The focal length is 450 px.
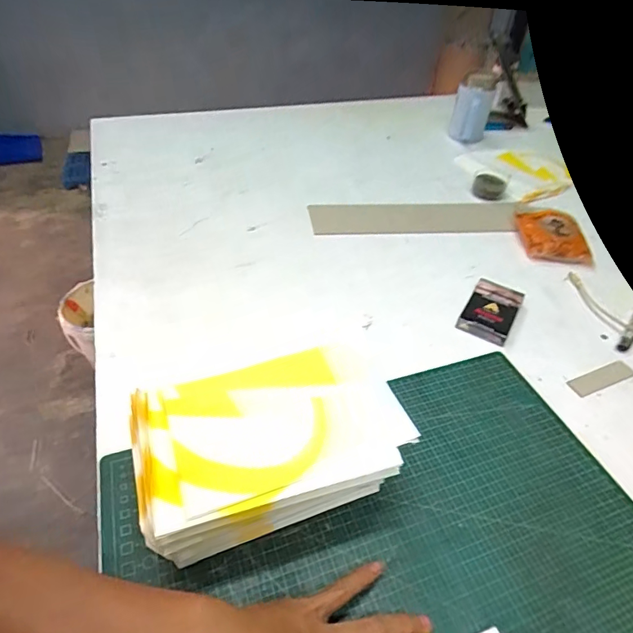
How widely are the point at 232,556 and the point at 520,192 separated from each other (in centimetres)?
75.5

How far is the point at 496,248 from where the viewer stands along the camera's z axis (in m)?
0.71

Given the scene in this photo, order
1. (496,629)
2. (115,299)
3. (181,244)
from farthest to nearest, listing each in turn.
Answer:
1. (181,244)
2. (115,299)
3. (496,629)

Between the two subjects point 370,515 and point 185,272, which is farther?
point 185,272

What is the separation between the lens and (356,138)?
3.040 feet

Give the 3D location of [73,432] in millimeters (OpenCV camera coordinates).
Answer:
(-682, 325, 1266)

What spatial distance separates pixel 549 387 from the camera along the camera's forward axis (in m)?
0.52

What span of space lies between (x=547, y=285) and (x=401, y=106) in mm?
610

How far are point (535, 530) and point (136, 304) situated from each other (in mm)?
508

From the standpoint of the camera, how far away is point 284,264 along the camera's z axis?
2.150 ft

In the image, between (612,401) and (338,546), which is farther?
(612,401)

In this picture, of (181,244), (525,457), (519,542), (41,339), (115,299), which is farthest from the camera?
(41,339)

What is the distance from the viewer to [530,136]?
1033 mm

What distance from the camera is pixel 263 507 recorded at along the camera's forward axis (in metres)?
0.32

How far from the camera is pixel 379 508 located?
1.318 feet

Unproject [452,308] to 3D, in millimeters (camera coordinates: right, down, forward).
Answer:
(182, -11, 603)

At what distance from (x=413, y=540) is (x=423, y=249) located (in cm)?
43.7

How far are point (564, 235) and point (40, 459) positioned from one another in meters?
1.37

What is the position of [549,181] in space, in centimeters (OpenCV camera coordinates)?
(45.0, -26.1, 87.1)

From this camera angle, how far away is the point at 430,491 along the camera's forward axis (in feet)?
1.37

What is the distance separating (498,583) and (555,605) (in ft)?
0.14

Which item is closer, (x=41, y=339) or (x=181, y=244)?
(x=181, y=244)

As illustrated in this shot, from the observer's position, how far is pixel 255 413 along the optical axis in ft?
1.19
